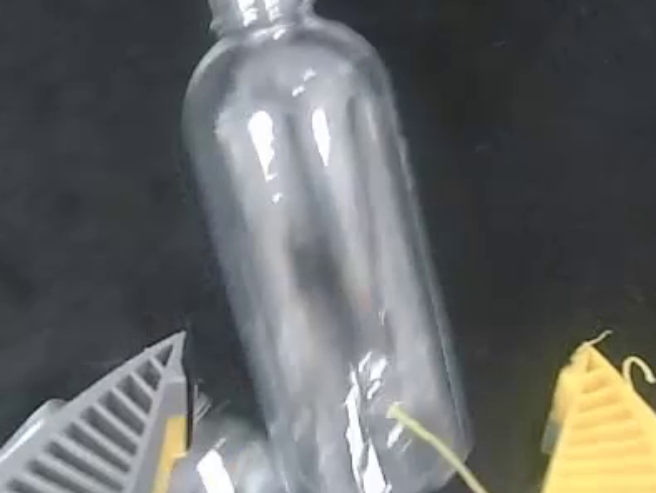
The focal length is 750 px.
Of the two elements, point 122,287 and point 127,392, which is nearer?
point 127,392

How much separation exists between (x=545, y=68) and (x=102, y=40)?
103 millimetres

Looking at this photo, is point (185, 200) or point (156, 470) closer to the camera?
point (156, 470)

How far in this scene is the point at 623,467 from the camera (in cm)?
9.9

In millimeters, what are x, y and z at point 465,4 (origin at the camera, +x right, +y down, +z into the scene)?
(31, -55, 175)

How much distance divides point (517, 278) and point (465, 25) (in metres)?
0.061

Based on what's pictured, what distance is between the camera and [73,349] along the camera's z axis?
0.184 m

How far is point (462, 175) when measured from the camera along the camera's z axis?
18.1 centimetres

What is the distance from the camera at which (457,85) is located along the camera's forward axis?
0.178m

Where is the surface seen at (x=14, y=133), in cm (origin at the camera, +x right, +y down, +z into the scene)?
(-7.4, -2.7, 17.5)

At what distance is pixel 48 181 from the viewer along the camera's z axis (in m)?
0.177

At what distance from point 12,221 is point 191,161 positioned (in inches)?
1.83

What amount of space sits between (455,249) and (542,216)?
0.022 m

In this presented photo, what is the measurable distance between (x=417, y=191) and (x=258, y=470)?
0.077 meters

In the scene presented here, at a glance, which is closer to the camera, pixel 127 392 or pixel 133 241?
pixel 127 392

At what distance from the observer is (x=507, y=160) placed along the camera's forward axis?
18.1 cm

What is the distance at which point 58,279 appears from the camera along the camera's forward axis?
0.593 feet

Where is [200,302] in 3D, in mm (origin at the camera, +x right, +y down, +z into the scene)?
(-31, 14, 183)

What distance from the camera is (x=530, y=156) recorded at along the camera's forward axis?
18.1 centimetres

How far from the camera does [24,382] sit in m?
0.185

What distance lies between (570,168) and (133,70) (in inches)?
4.14
